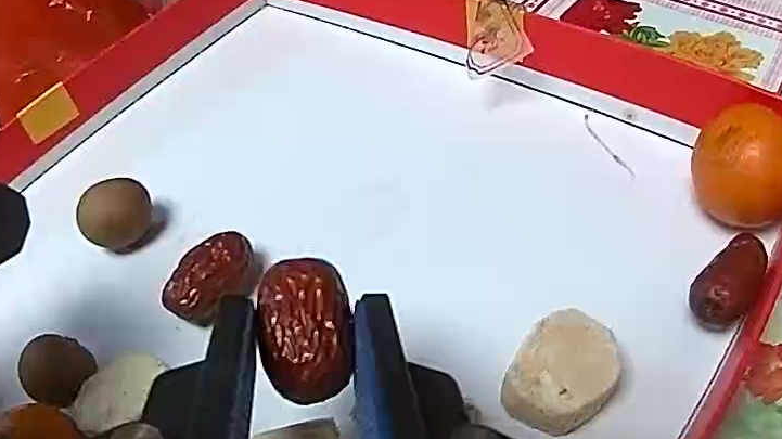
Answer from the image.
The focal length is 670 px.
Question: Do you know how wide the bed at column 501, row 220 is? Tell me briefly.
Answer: This photo doesn't show any bed.

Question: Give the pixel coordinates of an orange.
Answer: column 748, row 162

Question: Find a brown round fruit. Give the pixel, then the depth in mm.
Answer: column 114, row 208, 214 mm

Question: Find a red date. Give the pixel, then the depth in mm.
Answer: column 304, row 330, 113 mm

